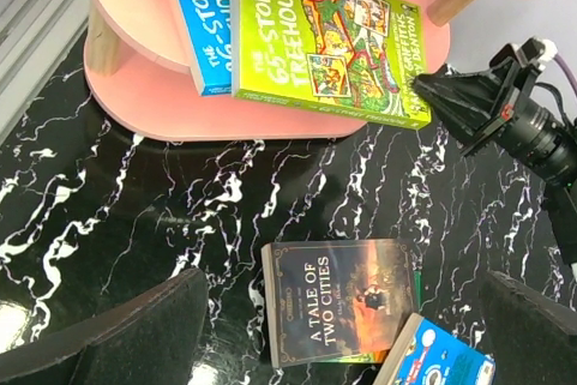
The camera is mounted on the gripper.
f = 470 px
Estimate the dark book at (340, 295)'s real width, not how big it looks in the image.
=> 14.2cm
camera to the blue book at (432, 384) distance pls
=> 62.4cm
